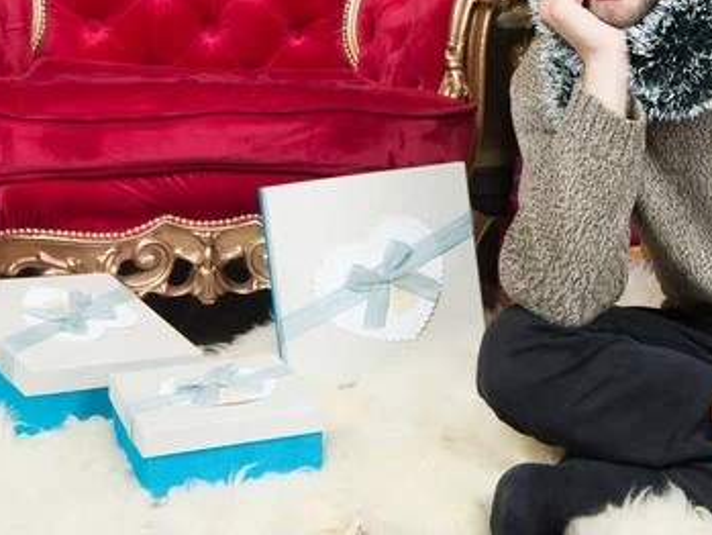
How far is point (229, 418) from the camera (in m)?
1.856
